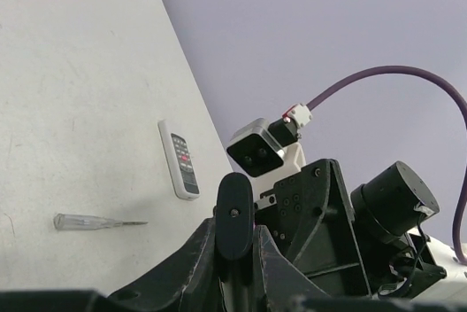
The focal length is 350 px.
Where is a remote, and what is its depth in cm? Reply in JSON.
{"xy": [177, 154], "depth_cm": 54.8}
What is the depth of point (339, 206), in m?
0.243
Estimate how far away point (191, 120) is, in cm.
68.9
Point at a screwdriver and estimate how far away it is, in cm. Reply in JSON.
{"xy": [65, 222], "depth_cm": 31.6}
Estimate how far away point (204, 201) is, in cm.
61.5
